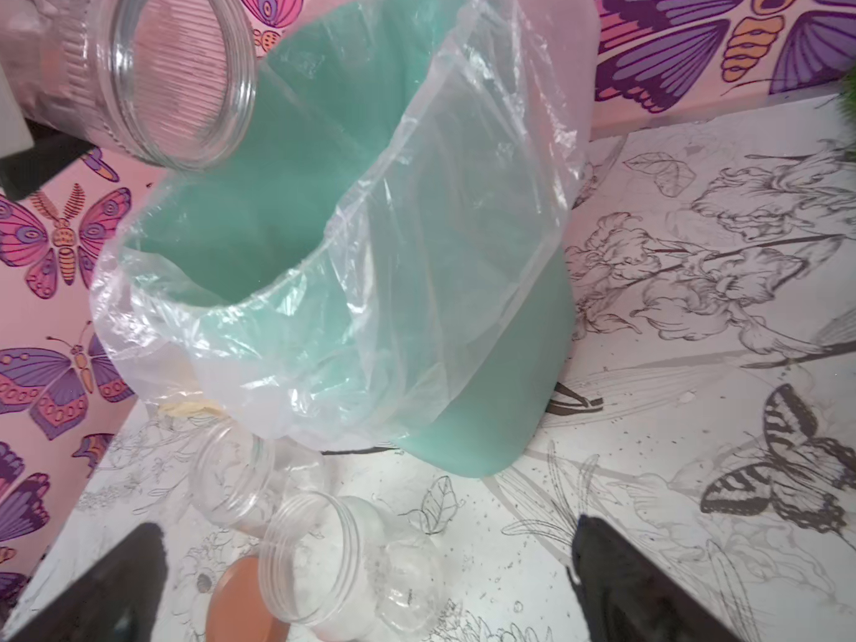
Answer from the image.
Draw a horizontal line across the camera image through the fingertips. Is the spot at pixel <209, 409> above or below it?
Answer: The spot at pixel <209, 409> appears above the fingertips in the camera image.
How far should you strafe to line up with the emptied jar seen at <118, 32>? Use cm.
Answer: I'd say 9.5 cm to the left.
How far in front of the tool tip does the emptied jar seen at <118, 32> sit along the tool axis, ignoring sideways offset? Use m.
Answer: 0.121 m.
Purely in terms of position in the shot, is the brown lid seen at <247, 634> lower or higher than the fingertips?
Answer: In the shot, the brown lid seen at <247, 634> appears lower than the fingertips.
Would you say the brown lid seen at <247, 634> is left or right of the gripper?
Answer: Left, judging by the image.
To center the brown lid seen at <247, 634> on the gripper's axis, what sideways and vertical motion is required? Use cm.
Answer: Go 10.1 cm to the left and 29.5 cm down.
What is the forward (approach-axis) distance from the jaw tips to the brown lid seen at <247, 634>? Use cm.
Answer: Approx. 13.6 cm.
